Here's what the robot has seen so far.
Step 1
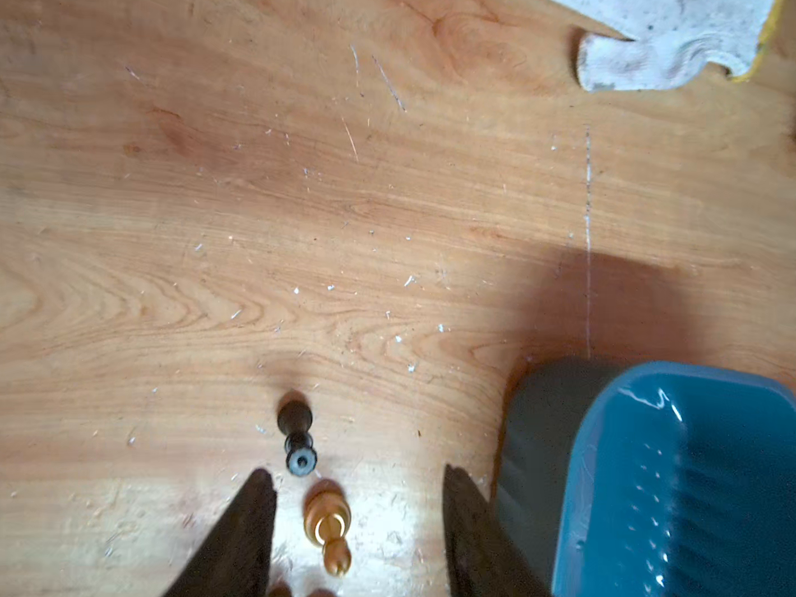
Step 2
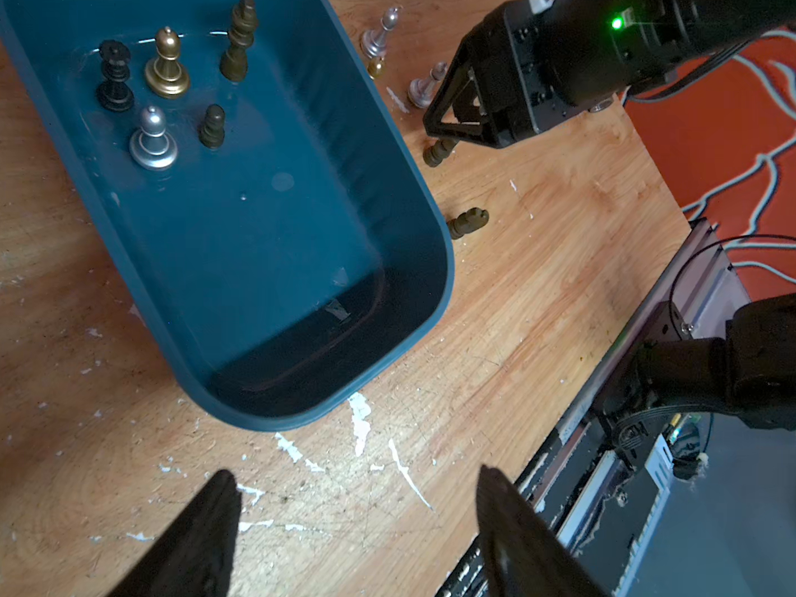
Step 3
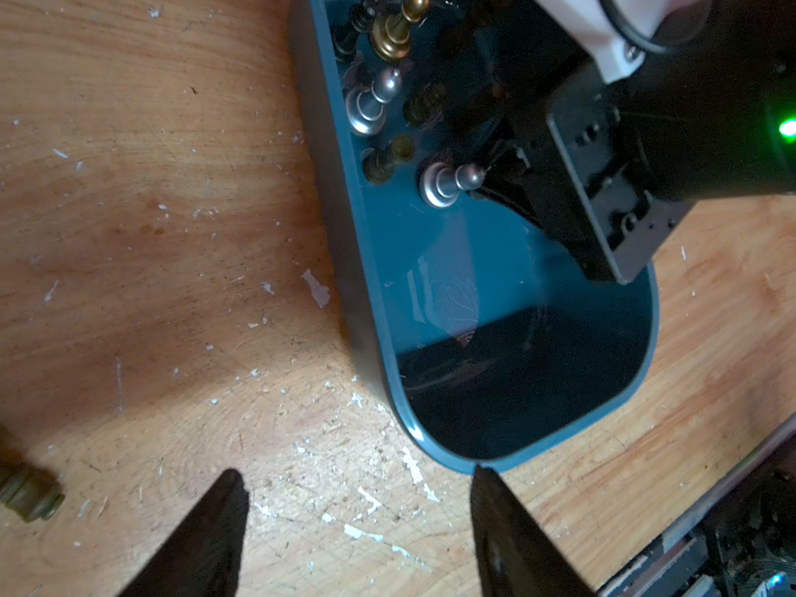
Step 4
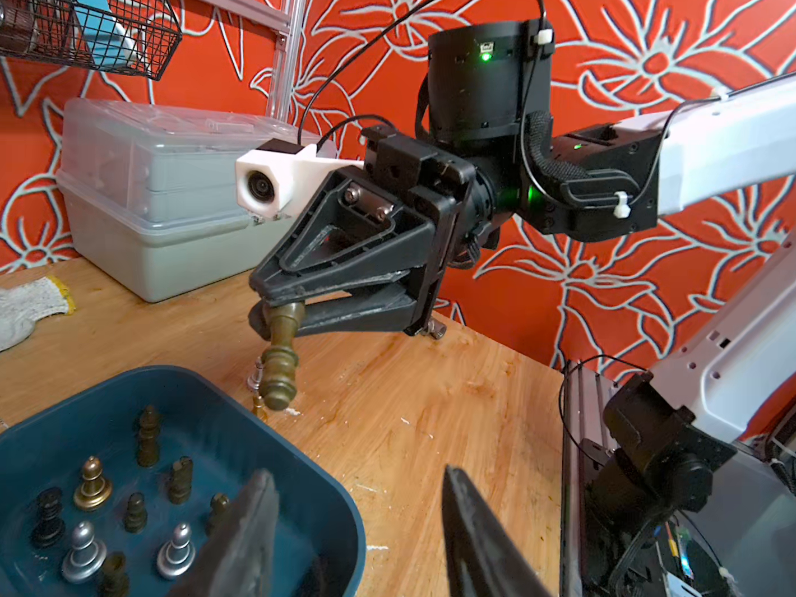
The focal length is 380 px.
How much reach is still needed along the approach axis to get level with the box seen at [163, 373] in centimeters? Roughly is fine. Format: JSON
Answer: {"estimate_cm": 20}
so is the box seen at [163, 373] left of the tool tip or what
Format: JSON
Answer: {"estimate": true}
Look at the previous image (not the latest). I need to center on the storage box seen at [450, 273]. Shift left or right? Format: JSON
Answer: {"estimate": "right"}
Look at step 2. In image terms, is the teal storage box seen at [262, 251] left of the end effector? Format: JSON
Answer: {"estimate": true}
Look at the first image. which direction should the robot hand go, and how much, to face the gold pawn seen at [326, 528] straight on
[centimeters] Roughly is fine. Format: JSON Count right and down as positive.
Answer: {"right_cm": -1, "down_cm": 11}
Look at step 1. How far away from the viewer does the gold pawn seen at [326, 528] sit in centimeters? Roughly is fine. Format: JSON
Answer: {"estimate_cm": 19}
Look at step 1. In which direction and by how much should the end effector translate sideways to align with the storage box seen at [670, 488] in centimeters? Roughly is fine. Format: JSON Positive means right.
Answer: {"right_cm": 22}
